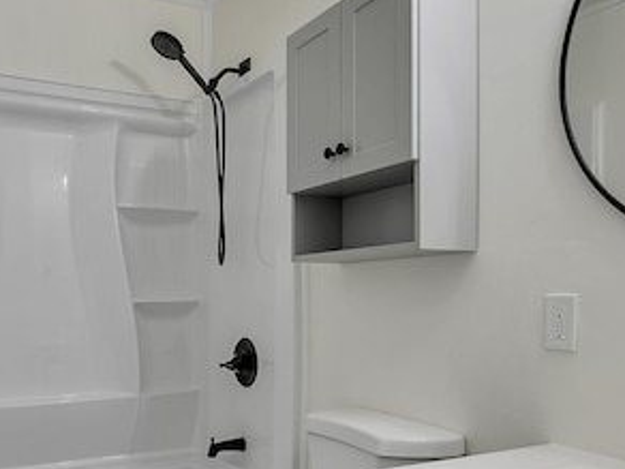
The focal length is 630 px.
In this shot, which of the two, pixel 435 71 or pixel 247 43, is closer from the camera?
pixel 435 71

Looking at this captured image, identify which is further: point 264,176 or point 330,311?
point 264,176

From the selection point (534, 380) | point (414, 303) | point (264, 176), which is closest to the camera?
point (534, 380)

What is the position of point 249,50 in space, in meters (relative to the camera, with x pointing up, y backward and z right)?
(0.71, -2.54, -0.26)

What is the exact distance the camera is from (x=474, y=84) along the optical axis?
1563 millimetres

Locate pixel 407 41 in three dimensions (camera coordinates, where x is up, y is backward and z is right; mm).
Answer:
(419, -1491, 201)

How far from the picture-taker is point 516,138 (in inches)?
58.0

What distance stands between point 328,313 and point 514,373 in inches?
29.0

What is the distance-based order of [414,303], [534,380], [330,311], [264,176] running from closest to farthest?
1. [534,380]
2. [414,303]
3. [330,311]
4. [264,176]

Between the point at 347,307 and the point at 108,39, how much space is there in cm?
158

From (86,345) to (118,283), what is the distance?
29cm

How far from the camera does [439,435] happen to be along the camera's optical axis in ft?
4.90

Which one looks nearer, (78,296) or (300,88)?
(300,88)

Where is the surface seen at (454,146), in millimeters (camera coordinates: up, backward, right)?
(192, -1518, 315)

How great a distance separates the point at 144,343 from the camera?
2.66 m

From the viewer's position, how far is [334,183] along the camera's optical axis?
5.60 feet

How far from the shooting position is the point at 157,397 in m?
2.63

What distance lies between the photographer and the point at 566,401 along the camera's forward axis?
1.31 m

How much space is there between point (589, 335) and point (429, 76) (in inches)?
25.5

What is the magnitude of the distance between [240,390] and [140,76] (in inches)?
55.3

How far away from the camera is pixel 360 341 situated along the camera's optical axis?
188cm

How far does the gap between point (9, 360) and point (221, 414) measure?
0.90 metres

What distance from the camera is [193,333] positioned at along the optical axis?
9.13ft
